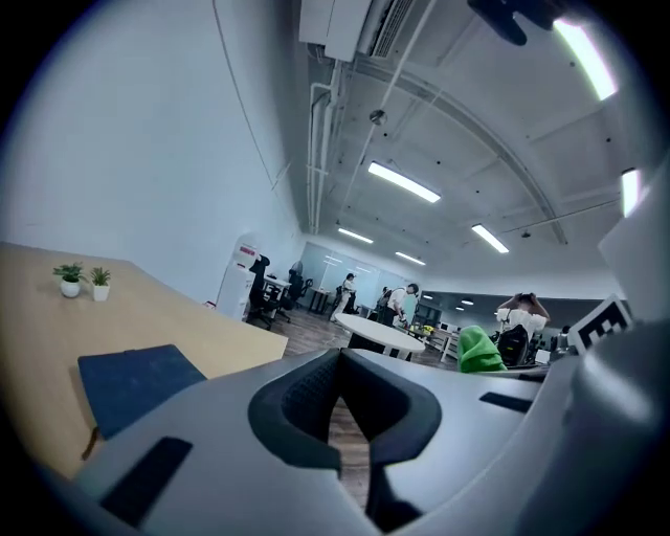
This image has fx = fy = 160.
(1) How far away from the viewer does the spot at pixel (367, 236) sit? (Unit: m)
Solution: That's 5.492 m.
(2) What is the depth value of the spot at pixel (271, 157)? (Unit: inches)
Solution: Around 72.0 in.
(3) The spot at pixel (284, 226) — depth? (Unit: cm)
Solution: The spot at pixel (284, 226) sits about 346.2 cm away.
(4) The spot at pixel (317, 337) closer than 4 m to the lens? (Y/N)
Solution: Y
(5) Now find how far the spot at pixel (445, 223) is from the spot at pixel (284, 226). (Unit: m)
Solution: Around 4.349 m, point to point.
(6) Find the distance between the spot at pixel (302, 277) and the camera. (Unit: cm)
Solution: Roughly 481.3 cm from the viewpoint.
